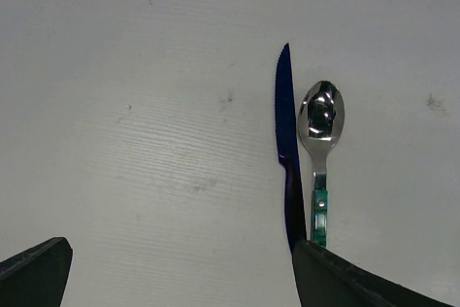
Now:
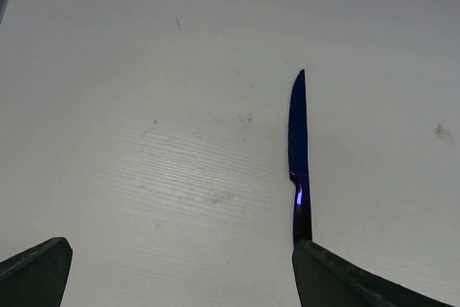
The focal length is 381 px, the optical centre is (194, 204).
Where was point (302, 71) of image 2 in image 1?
[286, 45]
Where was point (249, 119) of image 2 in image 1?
[230, 100]
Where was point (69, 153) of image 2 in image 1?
[41, 145]
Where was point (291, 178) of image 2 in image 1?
[280, 161]
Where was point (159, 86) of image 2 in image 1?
[133, 68]
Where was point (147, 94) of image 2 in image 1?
[120, 77]
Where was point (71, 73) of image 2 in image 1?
[38, 58]
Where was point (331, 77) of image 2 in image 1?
[315, 49]
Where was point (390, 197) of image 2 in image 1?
[380, 176]
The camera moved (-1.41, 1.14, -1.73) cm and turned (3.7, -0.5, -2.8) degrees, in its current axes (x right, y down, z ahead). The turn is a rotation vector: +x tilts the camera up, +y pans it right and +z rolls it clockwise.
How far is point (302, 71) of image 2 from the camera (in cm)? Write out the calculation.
In image 1: (286, 45)
Lens distortion: small
With the camera's turn undone = (286, 45) rotated by (-3.7, 0.5, 2.8) degrees = (294, 77)
Disparity in x = 294 - 302 = -8 px, too small to triangulate
Estimated depth ≈ 38.7 cm
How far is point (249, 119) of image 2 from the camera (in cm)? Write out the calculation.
In image 1: (230, 100)
Lens distortion: small
With the camera's turn undone = (230, 100) rotated by (-3.7, 0.5, 2.8) degrees = (237, 128)
Disparity in x = 237 - 249 = -12 px
Pixels from centre = 237 - 194 = 43 px
Depth = (focal length * move right - pixels from centre * move ahead) / disparity = (381 * (-1.41) - 43 * (-1.73)) / (-12) = (-537.21 - (-74.39)) / (-12) = -462.82 / (-12) = 38.6 cm
